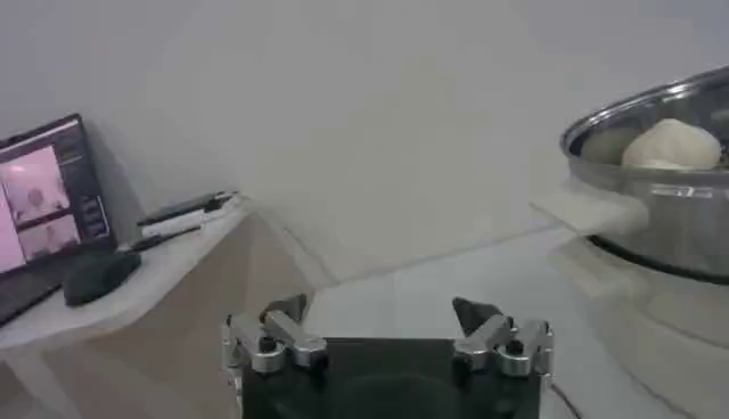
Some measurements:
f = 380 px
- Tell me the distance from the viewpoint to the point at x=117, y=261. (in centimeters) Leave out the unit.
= 48.0
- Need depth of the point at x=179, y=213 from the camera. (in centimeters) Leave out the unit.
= 64.3
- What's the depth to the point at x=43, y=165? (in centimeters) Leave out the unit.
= 68.3
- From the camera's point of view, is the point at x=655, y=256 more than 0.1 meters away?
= yes
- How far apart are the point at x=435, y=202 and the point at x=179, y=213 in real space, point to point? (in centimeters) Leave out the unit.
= 44.3
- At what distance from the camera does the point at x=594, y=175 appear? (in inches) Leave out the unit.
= 11.5
